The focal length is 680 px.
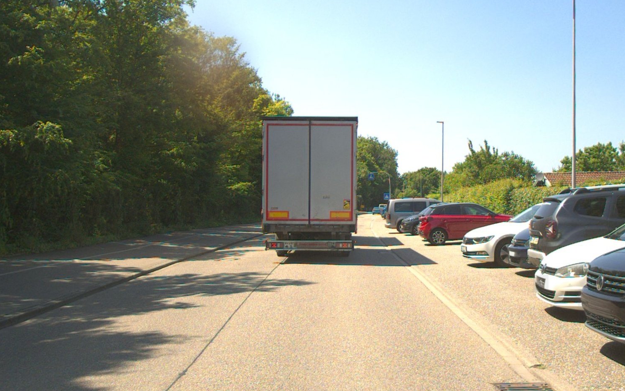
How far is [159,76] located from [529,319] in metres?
25.6

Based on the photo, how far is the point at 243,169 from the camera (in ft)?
190

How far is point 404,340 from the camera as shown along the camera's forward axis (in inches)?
301

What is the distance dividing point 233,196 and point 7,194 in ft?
108

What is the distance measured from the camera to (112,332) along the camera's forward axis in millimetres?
8443

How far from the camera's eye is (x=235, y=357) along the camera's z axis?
22.4 feet

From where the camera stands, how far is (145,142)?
33.6 meters

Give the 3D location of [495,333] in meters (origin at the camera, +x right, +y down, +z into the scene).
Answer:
(2.21, 1.59, 8.08)

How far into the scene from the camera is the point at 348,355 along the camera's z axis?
686 centimetres

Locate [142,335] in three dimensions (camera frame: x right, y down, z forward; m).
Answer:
(-2.03, 1.59, 8.17)

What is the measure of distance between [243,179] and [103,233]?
35525mm

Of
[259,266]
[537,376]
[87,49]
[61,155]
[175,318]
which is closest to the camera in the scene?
[537,376]

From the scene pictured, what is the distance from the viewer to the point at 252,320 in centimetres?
887

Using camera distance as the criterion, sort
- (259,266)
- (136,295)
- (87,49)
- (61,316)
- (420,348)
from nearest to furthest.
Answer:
(420,348)
(61,316)
(136,295)
(259,266)
(87,49)

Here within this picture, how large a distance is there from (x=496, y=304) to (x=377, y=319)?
88.7 inches

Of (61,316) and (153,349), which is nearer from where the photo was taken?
(153,349)

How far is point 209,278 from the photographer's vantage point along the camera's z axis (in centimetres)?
1432

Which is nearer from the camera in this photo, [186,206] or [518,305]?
[518,305]

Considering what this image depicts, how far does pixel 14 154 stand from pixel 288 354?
16465mm

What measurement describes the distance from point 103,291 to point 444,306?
664 cm

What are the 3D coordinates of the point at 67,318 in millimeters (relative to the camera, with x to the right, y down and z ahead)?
(-3476, 1668, 9765)

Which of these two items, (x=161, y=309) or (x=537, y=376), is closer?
(x=537, y=376)

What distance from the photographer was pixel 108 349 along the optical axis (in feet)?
24.5
